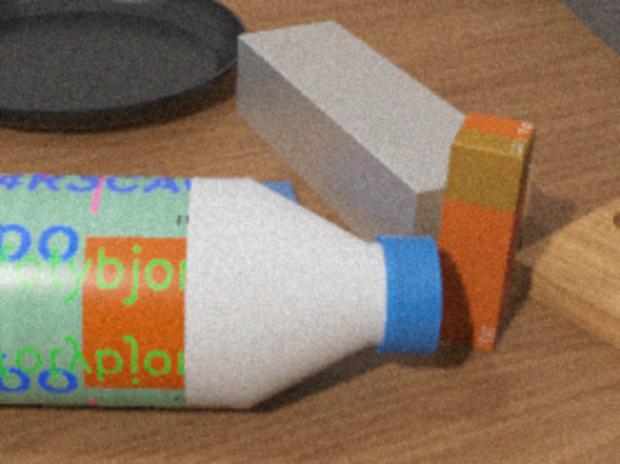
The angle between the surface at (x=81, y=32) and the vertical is 90 deg.
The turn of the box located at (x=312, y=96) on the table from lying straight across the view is 63 deg.
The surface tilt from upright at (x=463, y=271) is 0 deg.
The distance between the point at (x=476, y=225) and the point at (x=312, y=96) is 96mm.
